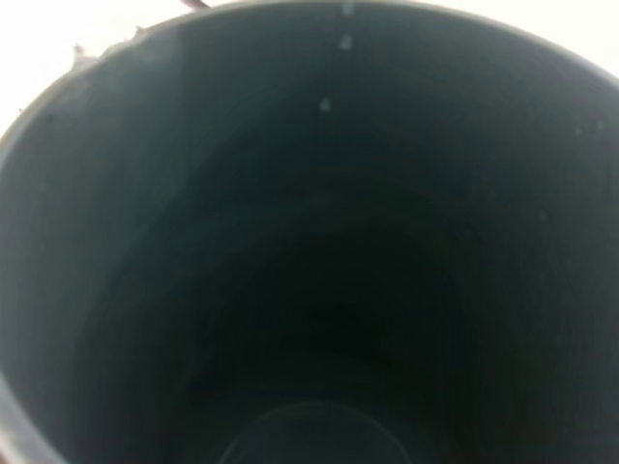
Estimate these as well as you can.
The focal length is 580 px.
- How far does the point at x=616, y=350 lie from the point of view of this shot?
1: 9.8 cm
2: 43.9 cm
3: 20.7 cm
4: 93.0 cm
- 1: 9.8 cm
